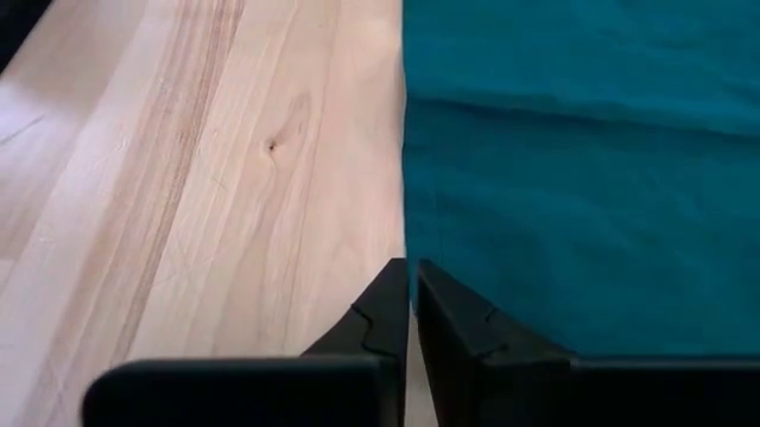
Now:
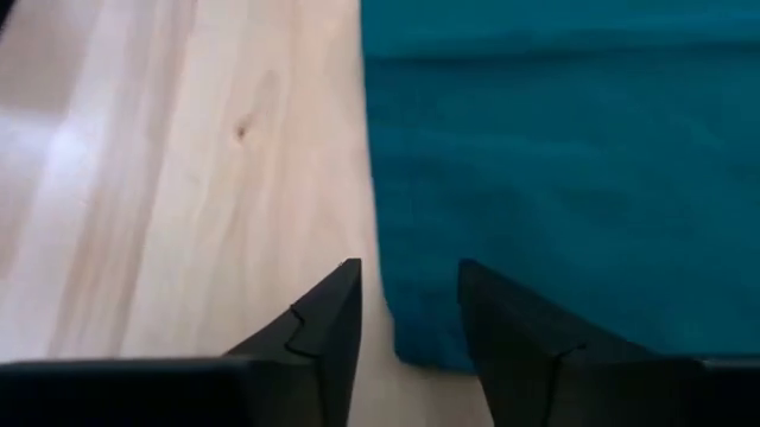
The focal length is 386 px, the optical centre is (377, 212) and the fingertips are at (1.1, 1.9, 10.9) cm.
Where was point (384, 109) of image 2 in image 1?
[420, 145]
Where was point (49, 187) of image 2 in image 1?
[72, 177]
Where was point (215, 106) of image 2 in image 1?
[247, 119]
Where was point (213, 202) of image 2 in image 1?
[238, 209]
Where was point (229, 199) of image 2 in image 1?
[254, 209]
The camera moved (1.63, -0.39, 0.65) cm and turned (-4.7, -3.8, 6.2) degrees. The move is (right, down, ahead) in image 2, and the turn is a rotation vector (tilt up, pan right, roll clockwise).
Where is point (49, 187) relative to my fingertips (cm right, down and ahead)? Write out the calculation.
Match in image 1: (72, 177)
Lens distortion: small
Without the rotation = (72, 177) rotated by (4.7, 3.8, -6.2) degrees = (106, 178)
Parallax in x = 106 − 49 = 57 px
Pixels from centre = 106 − 377 = -271 px
Depth = (focal length × move right − pixels from centre × move ahead) ÷ parallax = (386 × 1.63 − (-271) × 0.65) ÷ 57 = (629.18 − (-176.15)) ÷ 57 = 805.33 ÷ 57 = 14.1 cm
Right of the camera ≈ -12.2 cm
Down from the camera ≈ -0.9 cm
Offset = (right, down, depth) − fingertips = (-12.2, -0.9, 14.1) − (1.1, 1.9, 10.9) = (-13.3, -2.8, 3.2) cm
Between the fingers? no
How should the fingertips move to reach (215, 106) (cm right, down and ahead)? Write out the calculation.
Match in image 1: (247, 119)
Lens distortion: small
Without the rotation = (247, 119) rotated by (4.7, 3.8, -6.2) degrees = (261, 101)
Parallax in x = 261 − 215 = 46 px
Pixels from centre = 261 − 377 = -116 px
Depth = (focal length × move right − pixels from centre × move ahead) ÷ parallax = (386 × 1.63 − (-116) × 0.65) ÷ 46 = (629.18 − (-75.4)) ÷ 46 = 704.58 ÷ 46 = 15.3 cm
Right of the camera = (x − centre x) × depth ÷ focal length = (215 − 377) × 15.3 ÷ 386 = -6.4 cm
Down from the camera = (y − centre y) × depth ÷ focal length = (106 − 212) × 15.3 ÷ 386 = -4.2 cm
Offset = (right, down, depth) − fingertips = (-6.4, -4.2, 15.3) − (1.1, 1.9, 10.9) = (-7.5, -6.1, 4.4) cm
Between the fingers? no
